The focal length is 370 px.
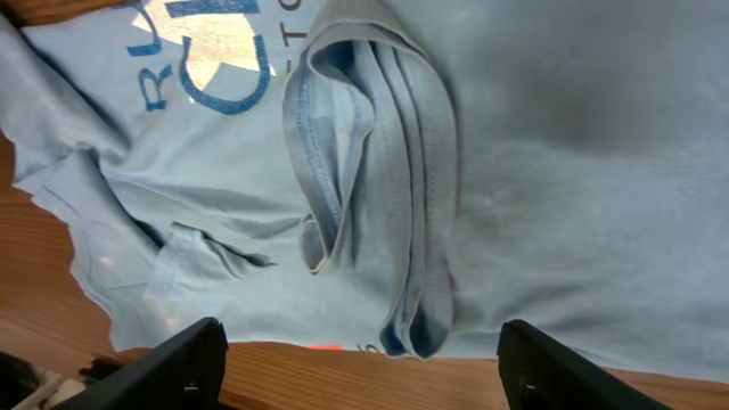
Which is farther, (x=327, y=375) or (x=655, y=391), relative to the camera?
(x=327, y=375)

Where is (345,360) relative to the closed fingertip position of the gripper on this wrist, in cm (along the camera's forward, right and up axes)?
(16.0, -1.1, -7.4)

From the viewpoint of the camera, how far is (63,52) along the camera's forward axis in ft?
0.799

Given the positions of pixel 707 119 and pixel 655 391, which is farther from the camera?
pixel 655 391

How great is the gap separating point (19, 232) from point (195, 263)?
260 millimetres

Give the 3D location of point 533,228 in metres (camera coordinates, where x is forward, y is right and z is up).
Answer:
(0.170, 0.079, -0.011)

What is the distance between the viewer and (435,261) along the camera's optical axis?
0.613 ft

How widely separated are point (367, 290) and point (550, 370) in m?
0.149

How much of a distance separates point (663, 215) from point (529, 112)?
0.068 metres

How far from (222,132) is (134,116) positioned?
0.078 m

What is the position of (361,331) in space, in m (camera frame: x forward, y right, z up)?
(0.229, 0.000, -0.080)

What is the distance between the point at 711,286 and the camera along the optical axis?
0.150 metres

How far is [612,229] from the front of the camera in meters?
0.157

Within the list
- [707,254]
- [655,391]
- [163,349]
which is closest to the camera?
[163,349]

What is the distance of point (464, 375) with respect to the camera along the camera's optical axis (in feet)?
0.717

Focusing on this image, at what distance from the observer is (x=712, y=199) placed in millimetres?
139

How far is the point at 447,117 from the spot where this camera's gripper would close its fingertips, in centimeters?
10.4

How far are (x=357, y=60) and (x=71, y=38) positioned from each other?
8.11 inches

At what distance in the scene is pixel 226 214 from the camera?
221 millimetres

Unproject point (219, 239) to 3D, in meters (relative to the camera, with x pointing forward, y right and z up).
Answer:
(0.238, -0.092, -0.023)

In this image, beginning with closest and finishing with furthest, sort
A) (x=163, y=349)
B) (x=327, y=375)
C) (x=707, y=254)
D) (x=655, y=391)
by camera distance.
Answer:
1. (x=163, y=349)
2. (x=707, y=254)
3. (x=655, y=391)
4. (x=327, y=375)

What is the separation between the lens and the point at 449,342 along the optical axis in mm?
213

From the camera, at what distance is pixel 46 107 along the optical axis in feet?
0.791

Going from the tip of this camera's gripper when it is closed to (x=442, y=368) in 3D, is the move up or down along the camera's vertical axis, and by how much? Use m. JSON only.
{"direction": "down", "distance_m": 0.065}

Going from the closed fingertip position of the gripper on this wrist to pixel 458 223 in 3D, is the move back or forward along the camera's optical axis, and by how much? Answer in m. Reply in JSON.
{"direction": "forward", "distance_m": 0.088}

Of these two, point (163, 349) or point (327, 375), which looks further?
point (327, 375)

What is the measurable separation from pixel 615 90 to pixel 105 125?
28.5 centimetres
